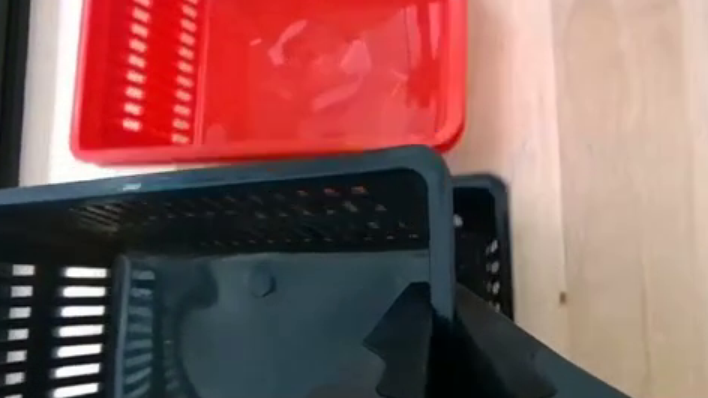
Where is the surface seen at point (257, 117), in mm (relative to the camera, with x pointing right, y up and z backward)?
(-45, 38, -236)

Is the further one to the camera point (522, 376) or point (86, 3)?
point (86, 3)

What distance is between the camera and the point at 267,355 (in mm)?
153

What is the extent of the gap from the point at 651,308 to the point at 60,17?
34.4 cm

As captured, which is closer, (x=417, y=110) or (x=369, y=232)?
(x=369, y=232)

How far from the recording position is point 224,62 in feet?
0.807

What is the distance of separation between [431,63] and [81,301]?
0.162 meters

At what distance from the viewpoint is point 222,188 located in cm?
11.5

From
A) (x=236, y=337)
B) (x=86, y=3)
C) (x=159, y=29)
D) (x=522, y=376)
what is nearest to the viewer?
(x=522, y=376)

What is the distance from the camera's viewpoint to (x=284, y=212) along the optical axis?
0.414ft

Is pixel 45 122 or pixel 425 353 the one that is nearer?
pixel 425 353

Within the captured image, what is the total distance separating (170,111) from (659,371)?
0.230 metres

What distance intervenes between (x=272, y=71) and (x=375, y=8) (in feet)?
0.185

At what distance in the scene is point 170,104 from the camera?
0.233 meters

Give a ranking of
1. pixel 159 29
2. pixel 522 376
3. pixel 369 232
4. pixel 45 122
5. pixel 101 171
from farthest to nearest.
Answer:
pixel 45 122, pixel 101 171, pixel 159 29, pixel 369 232, pixel 522 376

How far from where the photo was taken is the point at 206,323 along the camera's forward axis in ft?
0.538

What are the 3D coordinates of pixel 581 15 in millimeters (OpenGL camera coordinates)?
(93, 74, -194)

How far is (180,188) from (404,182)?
5.3cm

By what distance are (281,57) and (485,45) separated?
0.095 metres

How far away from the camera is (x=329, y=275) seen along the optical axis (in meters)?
0.150

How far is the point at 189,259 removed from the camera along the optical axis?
17.1cm

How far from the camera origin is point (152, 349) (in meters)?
0.169

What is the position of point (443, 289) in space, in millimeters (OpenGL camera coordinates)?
(17, -17, -89)
